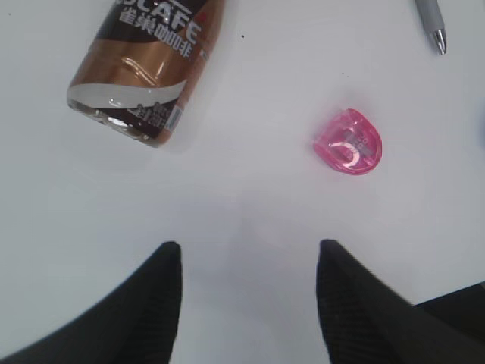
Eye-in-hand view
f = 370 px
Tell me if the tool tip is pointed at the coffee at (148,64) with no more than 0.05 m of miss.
nope
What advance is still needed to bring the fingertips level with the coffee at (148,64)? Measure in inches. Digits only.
3.4
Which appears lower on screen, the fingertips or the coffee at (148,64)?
the fingertips
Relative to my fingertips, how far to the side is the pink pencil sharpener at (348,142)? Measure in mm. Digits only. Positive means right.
+65
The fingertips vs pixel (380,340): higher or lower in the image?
higher
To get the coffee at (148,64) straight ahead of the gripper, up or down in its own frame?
up
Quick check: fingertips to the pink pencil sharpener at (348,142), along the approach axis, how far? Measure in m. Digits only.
0.132
